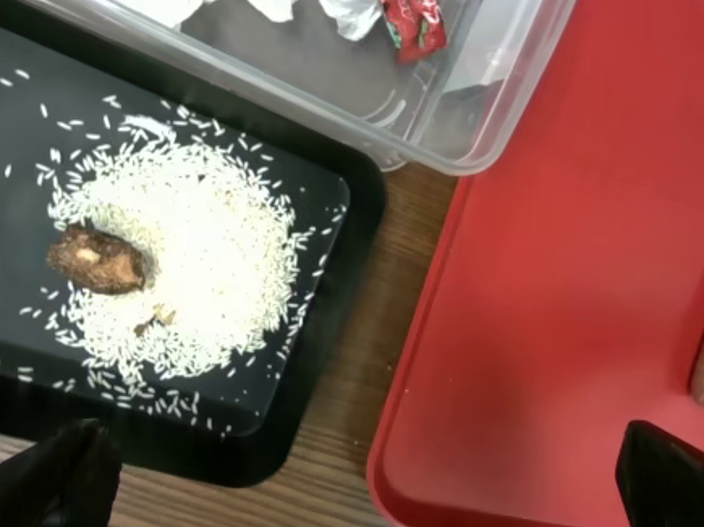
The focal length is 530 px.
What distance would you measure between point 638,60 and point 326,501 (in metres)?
0.35

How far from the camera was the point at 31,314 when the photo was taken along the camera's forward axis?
273mm

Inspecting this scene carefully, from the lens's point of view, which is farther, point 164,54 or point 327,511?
point 327,511

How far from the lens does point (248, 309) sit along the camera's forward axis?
299 mm

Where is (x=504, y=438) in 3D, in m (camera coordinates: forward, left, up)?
(0.355, -0.104, -0.120)

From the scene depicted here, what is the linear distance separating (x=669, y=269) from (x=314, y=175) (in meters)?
0.26

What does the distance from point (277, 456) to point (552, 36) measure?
0.815 ft

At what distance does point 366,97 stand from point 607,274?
20.5 centimetres

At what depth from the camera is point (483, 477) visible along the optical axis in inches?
13.99

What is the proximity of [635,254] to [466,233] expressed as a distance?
0.13 meters

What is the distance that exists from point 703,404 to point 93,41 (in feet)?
1.47

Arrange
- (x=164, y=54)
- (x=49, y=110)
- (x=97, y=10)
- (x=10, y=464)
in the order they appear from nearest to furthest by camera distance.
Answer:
(x=10, y=464) → (x=97, y=10) → (x=164, y=54) → (x=49, y=110)

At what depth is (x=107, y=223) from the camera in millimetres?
275

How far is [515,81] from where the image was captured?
21.9 centimetres

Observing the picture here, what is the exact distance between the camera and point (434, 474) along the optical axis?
34.6 cm

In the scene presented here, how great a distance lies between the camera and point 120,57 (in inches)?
9.97

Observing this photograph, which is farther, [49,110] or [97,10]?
[49,110]

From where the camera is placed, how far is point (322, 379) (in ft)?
1.05

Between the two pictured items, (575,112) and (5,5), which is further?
(575,112)

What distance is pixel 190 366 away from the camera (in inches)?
11.64

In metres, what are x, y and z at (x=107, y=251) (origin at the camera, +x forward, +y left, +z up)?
(0.259, 0.119, 0.006)

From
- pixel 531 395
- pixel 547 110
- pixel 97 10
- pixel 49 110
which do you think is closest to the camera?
pixel 97 10

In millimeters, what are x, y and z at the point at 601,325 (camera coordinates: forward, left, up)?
(360, -174, -43)
